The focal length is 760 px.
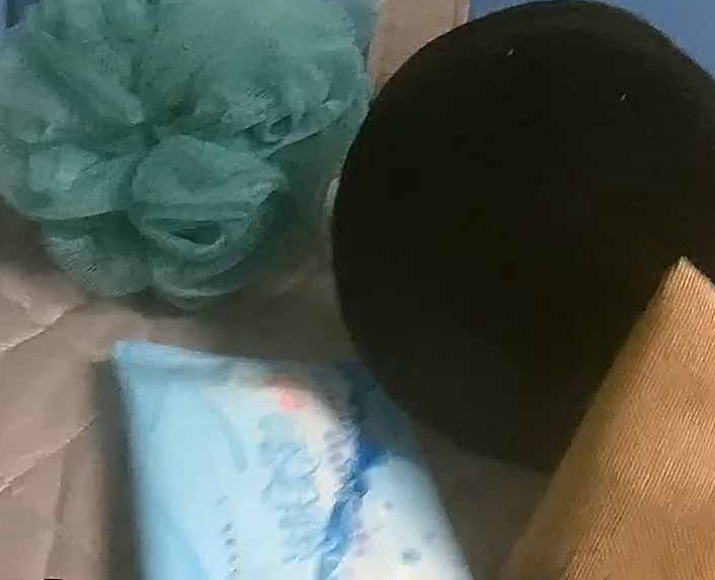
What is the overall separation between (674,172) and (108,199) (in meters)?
0.152

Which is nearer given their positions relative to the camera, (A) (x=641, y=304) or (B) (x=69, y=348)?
(A) (x=641, y=304)

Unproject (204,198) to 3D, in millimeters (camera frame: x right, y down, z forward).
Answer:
(-42, -26, 207)

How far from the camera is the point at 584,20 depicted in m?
0.173

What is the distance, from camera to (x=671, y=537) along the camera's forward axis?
0.138m

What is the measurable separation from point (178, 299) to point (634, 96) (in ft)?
0.473

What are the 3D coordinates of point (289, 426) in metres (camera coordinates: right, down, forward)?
(-0.017, 0.034, 0.183)

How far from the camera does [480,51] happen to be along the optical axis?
6.82 inches

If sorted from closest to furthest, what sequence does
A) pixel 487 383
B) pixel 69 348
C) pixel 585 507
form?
pixel 585 507
pixel 487 383
pixel 69 348

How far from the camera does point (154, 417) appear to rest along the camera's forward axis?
0.180 meters

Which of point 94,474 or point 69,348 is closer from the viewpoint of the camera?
point 94,474

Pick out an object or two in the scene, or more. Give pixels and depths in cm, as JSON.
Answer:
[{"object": "light-blue tissue pack", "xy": [302, 574], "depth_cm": 14.7}]

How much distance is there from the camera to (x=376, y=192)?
17.8 centimetres

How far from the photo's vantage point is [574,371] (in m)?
0.154

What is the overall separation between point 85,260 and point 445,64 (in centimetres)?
12.2

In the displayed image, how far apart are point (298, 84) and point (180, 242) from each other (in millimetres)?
57

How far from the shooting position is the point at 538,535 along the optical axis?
0.473 ft

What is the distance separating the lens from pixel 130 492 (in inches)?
6.80
